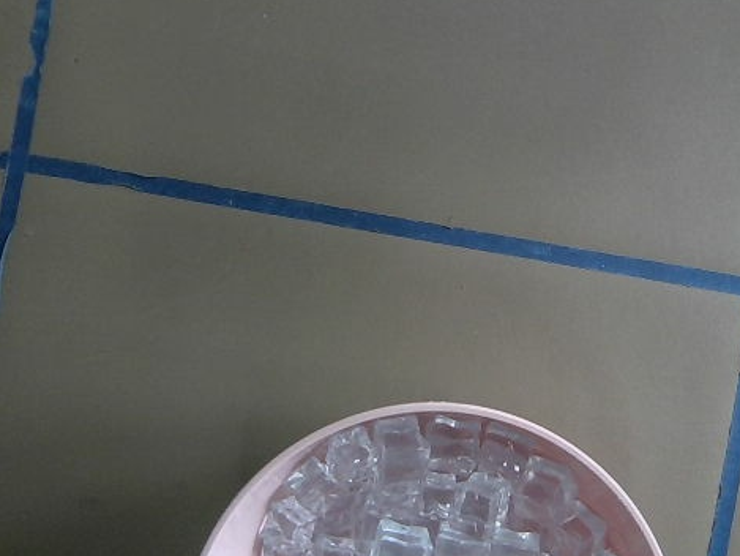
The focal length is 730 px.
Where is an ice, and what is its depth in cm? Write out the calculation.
Position in the image: (455, 438)
Endpoints: (428, 443), (478, 450)
Size in pixels = sqrt((478 - 428)**2 + (450 - 443)**2) = 50 px
Physical size ~ 2.4 cm
Distance = focal length * physical size / size in pixels = 730 * 2.4 / 50 = 35.0 cm
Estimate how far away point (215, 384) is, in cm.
39.0
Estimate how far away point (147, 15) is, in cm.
38.8
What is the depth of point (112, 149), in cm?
38.9
